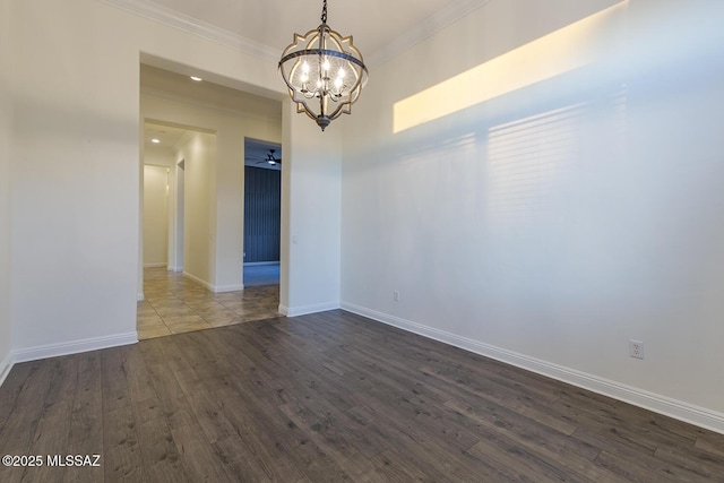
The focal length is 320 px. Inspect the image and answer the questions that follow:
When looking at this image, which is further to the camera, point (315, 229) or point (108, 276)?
point (315, 229)

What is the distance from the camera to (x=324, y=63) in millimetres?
2248

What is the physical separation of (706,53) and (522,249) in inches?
67.7

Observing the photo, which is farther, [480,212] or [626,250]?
[480,212]

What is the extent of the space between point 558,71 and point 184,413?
3.87m

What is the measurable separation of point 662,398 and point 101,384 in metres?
4.13

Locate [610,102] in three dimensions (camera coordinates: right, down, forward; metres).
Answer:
(1.88, -1.05, 2.41)

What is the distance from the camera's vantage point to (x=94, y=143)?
3164 millimetres

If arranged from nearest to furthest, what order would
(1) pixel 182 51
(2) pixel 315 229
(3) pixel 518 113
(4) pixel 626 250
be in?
(4) pixel 626 250 → (3) pixel 518 113 → (1) pixel 182 51 → (2) pixel 315 229

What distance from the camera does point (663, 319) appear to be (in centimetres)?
219

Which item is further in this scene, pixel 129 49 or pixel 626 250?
pixel 129 49

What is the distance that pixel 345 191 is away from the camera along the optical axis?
195 inches

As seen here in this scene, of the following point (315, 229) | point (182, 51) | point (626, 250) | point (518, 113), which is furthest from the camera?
point (315, 229)

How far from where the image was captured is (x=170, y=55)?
140 inches

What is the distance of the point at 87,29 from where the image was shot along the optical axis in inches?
122

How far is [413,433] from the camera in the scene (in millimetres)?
1949

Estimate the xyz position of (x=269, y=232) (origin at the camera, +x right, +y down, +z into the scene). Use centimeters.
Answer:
(-346, -34, 1196)

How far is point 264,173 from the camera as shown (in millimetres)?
11719

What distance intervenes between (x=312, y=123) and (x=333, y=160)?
1.98 ft

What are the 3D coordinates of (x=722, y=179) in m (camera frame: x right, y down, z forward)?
(2.24, -0.39, 1.98)

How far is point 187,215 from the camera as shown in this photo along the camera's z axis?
801 centimetres

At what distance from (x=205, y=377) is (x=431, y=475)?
6.43 feet

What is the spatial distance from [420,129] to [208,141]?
490 cm
